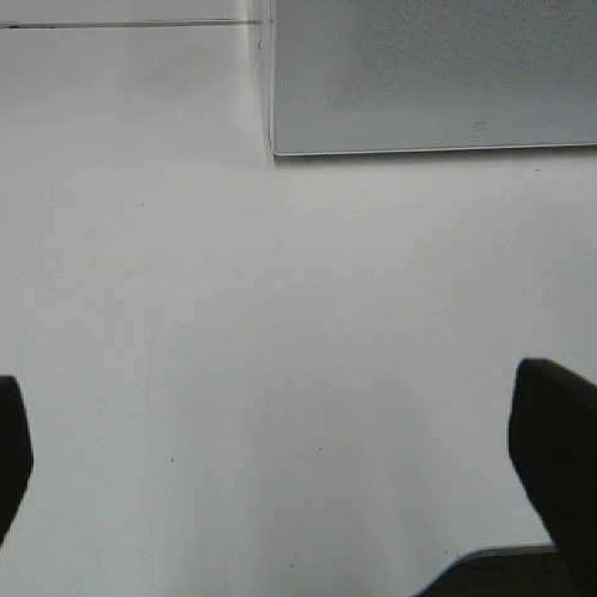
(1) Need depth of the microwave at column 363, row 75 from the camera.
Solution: Roughly 487 millimetres.
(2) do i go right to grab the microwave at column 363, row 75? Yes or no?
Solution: Yes.
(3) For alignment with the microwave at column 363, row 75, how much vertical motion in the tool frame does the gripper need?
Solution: Just 45 millimetres up.
